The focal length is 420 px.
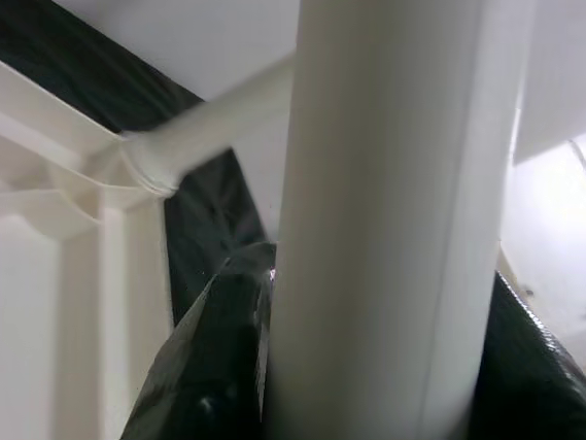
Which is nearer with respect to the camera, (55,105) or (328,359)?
(328,359)

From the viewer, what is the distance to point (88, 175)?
314mm

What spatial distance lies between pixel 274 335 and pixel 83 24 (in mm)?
488

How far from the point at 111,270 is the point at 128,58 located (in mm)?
305

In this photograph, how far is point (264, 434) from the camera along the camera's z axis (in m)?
0.062

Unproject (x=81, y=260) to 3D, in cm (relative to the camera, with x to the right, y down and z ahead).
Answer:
(-13.8, 2.6, 27.7)

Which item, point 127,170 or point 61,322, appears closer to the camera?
point 61,322

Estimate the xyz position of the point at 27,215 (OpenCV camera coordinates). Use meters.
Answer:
(-0.164, -0.002, 0.262)

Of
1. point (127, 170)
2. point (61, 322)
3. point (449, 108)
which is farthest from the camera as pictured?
point (127, 170)

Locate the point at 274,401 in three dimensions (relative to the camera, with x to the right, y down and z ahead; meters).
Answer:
(-0.003, 0.027, 0.061)

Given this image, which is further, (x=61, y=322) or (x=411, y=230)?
(x=61, y=322)

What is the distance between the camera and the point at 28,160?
27.5 centimetres

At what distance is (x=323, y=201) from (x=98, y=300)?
0.245 m

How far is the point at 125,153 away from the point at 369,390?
338 millimetres

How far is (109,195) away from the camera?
1.057ft

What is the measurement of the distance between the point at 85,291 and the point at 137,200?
0.107 metres

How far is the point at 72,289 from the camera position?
0.263 meters

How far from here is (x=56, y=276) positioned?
10.32 inches

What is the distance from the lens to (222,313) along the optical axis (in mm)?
65

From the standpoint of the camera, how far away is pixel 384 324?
0.173 ft

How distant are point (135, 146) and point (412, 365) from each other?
13.48 inches

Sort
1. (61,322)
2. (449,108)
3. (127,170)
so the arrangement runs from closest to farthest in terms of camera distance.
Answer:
1. (449,108)
2. (61,322)
3. (127,170)

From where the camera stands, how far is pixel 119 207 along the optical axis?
33.7cm
